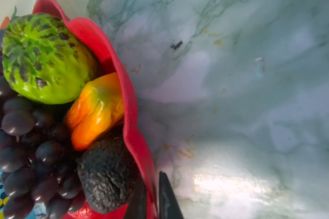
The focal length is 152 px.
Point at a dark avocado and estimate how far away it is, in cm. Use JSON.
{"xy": [107, 174], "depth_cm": 9.5}
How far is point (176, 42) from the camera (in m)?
0.111
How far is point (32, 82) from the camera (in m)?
0.100
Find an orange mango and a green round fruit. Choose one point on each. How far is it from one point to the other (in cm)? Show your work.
Orange mango: at (95, 108), depth: about 9.9 cm
Green round fruit: at (43, 61), depth: about 10.1 cm
Offset in the image plane: about 4.6 cm
Depth offset = 10.1 - 9.9 = 0.2 cm
Total distance = sqrt(offset in the image plane^2 + depth offset^2) = sqrt(4.6^2 + 0.2^2) = 4.6 cm
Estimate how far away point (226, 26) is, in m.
0.090
